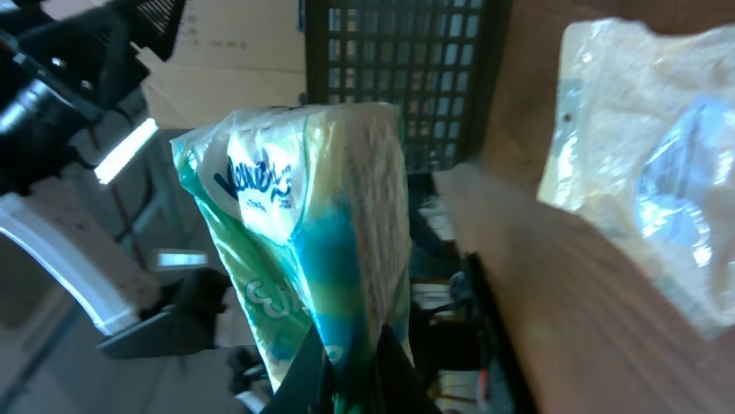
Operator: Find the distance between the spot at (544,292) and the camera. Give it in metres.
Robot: 0.395 m
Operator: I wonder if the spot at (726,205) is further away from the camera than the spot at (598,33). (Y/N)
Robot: N
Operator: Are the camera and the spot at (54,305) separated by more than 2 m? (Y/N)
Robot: Y
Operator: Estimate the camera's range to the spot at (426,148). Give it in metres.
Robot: 0.583 m
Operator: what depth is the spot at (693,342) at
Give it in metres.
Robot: 0.227 m
